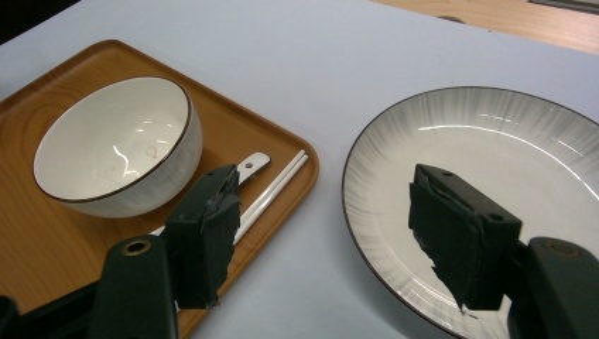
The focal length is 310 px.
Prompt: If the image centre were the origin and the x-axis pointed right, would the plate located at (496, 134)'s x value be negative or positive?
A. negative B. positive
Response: B.

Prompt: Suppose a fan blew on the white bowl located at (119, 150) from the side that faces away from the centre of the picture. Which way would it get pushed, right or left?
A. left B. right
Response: B.

